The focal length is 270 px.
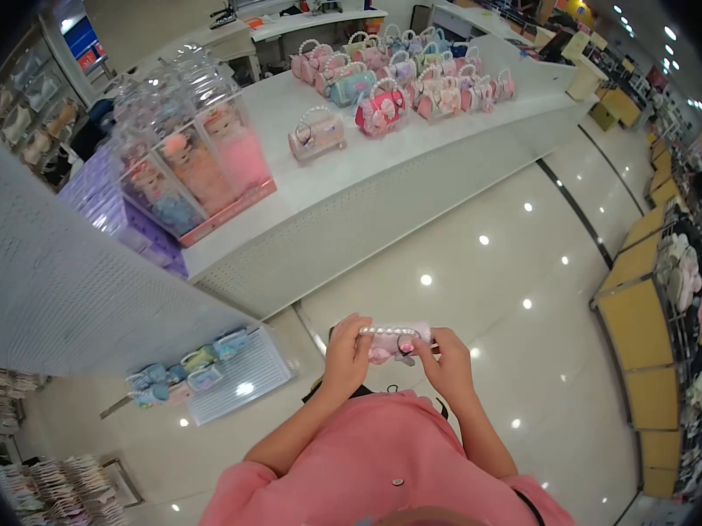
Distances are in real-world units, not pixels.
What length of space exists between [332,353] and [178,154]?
1.439 ft

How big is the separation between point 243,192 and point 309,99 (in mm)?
543

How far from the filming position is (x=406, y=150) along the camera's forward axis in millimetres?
745

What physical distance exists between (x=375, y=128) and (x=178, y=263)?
0.63m

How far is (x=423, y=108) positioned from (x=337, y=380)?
840 millimetres

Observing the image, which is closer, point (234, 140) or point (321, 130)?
point (234, 140)

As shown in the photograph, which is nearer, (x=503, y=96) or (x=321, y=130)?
(x=321, y=130)

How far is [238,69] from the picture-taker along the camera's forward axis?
182.9cm

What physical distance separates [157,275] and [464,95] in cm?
111.0

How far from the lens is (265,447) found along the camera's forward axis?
342 mm

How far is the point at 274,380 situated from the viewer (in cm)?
115.4

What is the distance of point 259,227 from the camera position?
25.47 inches

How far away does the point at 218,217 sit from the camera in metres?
0.60

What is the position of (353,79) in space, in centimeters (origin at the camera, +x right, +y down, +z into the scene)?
(0.8, -59.6, 72.0)

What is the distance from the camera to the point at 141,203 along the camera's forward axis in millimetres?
406

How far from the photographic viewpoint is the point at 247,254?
0.72 metres

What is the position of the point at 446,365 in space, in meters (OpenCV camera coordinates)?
(0.149, 0.158, 0.376)

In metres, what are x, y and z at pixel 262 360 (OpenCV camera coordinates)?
(-0.416, 0.456, 1.157)

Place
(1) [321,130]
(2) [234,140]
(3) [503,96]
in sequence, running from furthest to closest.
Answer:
(3) [503,96] → (1) [321,130] → (2) [234,140]

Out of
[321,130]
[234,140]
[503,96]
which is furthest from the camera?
[503,96]

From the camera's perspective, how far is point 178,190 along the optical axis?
0.47m

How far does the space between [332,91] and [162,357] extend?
1.13 m
